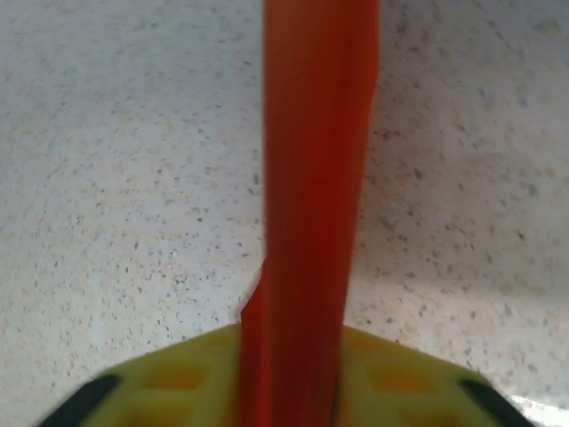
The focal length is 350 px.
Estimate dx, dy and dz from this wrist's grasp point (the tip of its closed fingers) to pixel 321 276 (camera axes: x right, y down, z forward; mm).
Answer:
(12, -11, 35)

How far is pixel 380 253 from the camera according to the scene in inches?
5.44

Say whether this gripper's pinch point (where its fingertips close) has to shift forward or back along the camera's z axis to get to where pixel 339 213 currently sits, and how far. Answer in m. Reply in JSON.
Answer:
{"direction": "forward", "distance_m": 0.038}

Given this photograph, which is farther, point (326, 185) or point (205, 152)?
point (205, 152)

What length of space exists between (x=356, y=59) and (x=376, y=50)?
12 mm

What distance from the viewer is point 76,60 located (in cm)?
22.1

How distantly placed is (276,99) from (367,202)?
0.055 meters

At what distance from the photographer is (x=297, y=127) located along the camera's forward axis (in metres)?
0.131

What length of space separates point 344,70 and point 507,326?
107mm

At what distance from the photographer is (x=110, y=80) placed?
20.7 cm

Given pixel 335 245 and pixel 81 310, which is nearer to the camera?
pixel 335 245

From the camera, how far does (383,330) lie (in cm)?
14.0

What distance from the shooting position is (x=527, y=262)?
115mm

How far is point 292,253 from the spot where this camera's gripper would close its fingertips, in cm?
4.1

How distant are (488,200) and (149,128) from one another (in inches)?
6.70

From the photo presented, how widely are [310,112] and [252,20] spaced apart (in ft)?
0.203

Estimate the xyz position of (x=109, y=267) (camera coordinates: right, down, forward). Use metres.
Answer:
(-0.113, 0.035, 0.222)

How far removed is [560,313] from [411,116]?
8.3 cm

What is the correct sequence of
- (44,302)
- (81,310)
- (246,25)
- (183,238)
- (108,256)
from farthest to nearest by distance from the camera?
(44,302), (81,310), (108,256), (183,238), (246,25)

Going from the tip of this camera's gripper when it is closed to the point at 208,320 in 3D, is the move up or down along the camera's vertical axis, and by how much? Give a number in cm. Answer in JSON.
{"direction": "down", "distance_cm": 2.3}

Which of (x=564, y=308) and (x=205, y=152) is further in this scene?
(x=205, y=152)

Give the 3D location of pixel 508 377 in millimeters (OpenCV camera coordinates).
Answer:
(79, 58, 120)

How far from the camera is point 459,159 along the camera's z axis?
122 millimetres

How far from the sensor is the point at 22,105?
10.10 inches

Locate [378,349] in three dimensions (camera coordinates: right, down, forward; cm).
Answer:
(2.0, 2.9, 7.4)

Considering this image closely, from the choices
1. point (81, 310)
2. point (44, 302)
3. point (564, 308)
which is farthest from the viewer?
point (44, 302)

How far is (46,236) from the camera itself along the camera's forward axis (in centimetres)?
25.6
